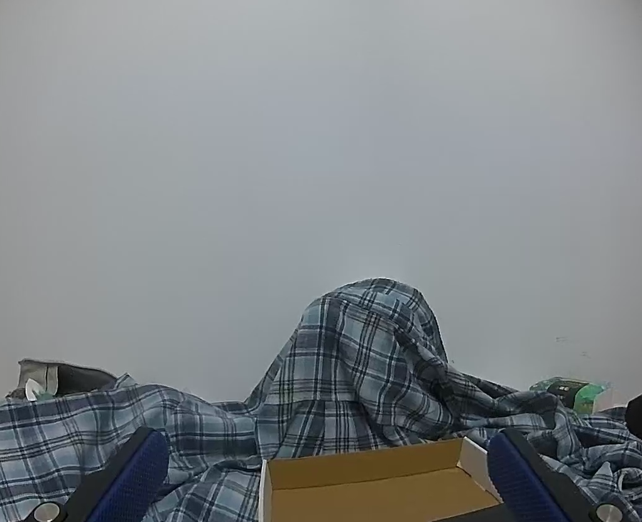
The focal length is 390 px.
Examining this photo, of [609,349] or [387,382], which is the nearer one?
[387,382]

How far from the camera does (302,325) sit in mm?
449

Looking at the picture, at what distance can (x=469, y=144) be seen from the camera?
0.65 m

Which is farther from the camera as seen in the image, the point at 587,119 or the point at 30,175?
the point at 587,119

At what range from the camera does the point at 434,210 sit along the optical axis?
636mm

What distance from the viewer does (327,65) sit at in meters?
0.63

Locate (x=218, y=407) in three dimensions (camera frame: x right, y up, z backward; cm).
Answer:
(-15.0, -20.7, -51.3)

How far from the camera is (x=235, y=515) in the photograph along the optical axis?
309 millimetres

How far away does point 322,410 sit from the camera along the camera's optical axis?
439mm

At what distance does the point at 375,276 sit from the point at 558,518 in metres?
0.56

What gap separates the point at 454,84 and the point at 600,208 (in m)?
0.41

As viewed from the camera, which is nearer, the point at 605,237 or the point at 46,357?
the point at 46,357

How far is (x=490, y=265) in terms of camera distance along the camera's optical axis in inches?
25.25

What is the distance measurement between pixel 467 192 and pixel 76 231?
26.85 inches

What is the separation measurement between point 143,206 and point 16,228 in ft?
0.91

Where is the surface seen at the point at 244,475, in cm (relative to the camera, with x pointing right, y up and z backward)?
(-8.8, -23.8, -37.9)

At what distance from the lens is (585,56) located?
27.76 inches

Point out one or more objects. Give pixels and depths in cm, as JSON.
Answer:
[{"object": "empty cardboard box", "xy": [372, 497], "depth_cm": 35.1}]
